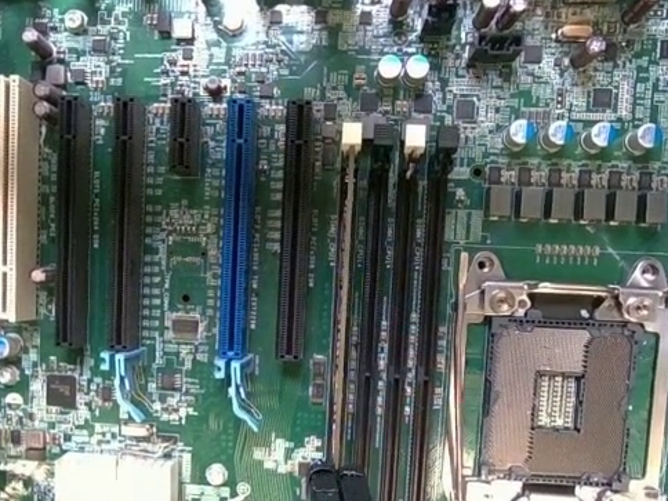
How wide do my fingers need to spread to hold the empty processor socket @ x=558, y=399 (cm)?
About 4.7 cm, judging by the image.
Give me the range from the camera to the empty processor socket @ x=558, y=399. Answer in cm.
Around 19.2 cm.
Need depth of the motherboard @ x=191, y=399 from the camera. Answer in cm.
The camera is 20.3 cm from the motherboard @ x=191, y=399.
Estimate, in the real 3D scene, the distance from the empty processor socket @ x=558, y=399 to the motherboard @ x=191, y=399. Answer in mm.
~132 mm
